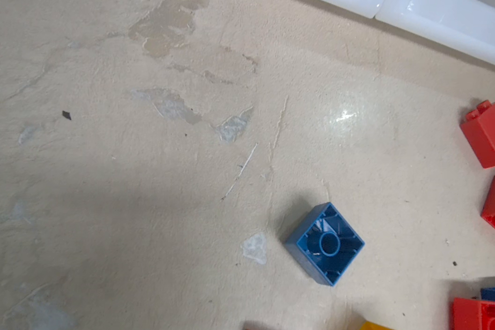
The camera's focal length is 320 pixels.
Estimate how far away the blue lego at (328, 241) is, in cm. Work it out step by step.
Real size ≈ 3.6 cm
Edge pixels: (304, 268), (346, 222)
Size in pixels = √((346 − 304)² + (268 − 222)²) = 62 px
Depth = focal length × real size / size in pixels = 320 × 3.6 / 62 = 18.6 cm
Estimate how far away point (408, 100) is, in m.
0.242
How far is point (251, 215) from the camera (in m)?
0.192
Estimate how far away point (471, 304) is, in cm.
20.7
